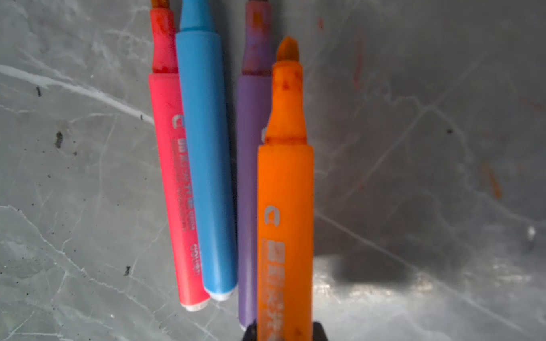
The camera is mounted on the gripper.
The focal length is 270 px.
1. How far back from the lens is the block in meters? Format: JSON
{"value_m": null}
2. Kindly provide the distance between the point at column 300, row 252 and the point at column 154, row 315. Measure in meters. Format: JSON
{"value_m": 0.138}
